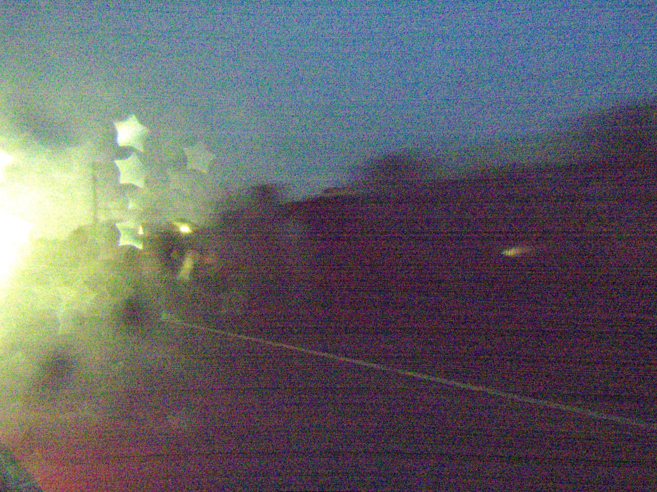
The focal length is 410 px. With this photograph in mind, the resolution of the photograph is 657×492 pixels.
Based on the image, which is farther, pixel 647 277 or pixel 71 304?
pixel 71 304

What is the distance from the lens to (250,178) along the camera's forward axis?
9785 millimetres

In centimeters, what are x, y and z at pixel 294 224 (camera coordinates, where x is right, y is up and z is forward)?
(-71, 45, 851)

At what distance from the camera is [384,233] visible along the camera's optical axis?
7110 millimetres

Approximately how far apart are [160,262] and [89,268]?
7.15 metres

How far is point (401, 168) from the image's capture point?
6940 millimetres

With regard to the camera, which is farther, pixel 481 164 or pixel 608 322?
pixel 481 164

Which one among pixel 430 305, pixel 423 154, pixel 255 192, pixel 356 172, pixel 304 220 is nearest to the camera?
pixel 430 305

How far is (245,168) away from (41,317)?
5.79 metres

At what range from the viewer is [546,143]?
5.44 meters

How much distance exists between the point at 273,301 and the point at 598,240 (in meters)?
6.06

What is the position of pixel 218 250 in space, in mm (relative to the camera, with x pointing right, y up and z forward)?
(-2805, -107, 10393)

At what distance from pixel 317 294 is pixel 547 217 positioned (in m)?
3.89

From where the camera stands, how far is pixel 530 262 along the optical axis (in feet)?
18.3

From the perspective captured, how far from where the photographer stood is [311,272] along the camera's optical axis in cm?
830

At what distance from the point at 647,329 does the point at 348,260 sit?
441 centimetres

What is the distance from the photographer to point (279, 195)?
9159 millimetres

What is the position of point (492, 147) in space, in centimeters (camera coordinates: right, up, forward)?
(240, 141, 608)

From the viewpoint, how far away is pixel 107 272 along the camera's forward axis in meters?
17.0

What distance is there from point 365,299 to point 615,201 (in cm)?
372

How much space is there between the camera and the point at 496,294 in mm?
5984

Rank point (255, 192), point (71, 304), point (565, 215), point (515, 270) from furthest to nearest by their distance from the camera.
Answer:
point (71, 304)
point (255, 192)
point (515, 270)
point (565, 215)
